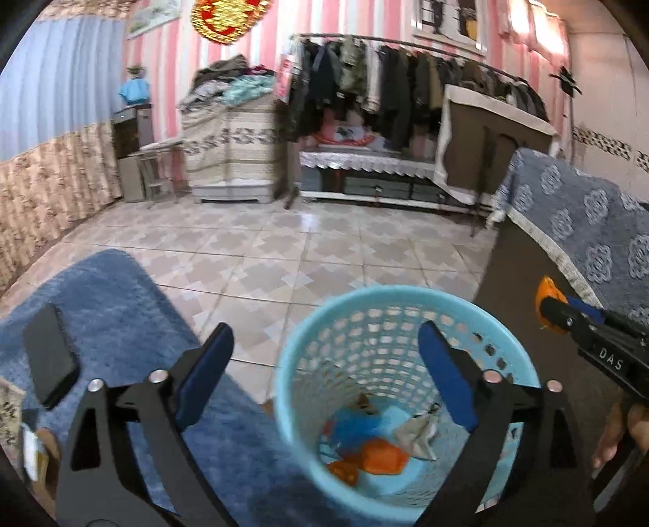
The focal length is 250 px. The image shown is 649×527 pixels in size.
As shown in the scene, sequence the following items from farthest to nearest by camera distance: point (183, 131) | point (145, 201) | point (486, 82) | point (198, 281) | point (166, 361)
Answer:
point (145, 201) → point (183, 131) → point (486, 82) → point (198, 281) → point (166, 361)

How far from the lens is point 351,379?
33.2 cm

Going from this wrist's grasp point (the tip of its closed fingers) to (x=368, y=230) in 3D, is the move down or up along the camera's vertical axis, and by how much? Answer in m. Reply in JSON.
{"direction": "up", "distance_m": 0.215}

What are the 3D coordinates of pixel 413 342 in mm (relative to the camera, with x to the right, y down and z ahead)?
(119, 113, 309)

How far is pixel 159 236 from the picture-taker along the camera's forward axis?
1423 millimetres

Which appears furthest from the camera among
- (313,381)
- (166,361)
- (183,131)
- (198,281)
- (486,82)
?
(183,131)

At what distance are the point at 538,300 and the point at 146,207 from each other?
274.9cm

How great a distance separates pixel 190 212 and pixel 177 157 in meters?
0.685

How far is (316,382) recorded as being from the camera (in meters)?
0.262

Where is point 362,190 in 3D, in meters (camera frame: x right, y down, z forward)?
(0.288, -0.524, 1.885)

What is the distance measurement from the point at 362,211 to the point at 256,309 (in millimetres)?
1192

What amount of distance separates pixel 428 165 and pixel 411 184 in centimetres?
20.3

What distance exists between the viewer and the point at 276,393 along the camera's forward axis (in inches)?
6.47

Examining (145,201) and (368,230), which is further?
(145,201)

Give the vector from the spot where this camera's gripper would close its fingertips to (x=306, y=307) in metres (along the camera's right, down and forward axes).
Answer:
(-0.072, 0.159, 0.844)

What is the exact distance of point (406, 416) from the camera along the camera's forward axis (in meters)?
0.349

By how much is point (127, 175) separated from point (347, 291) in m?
2.558

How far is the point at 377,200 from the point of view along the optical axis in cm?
190.3

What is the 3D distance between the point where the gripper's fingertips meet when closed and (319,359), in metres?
0.149

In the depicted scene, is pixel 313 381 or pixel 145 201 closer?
pixel 313 381

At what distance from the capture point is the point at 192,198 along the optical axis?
205.1cm

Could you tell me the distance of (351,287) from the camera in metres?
1.090

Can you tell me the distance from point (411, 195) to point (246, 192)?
1.308 m

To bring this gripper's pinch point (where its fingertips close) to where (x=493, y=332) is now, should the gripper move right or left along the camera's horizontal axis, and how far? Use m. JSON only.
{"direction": "right", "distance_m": 0.193}

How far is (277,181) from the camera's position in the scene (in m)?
1.931

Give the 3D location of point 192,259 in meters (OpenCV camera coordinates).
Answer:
(-0.708, 0.007, 1.217)

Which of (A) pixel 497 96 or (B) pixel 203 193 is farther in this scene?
(B) pixel 203 193
